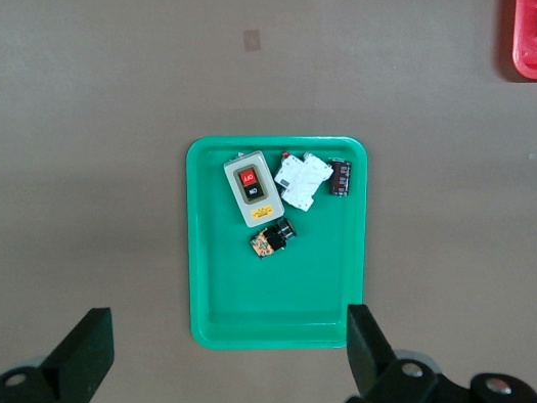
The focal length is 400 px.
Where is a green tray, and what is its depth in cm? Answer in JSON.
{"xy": [284, 300], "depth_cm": 63.3}
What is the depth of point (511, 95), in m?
0.596
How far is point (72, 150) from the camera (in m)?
0.596
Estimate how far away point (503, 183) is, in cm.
61.4
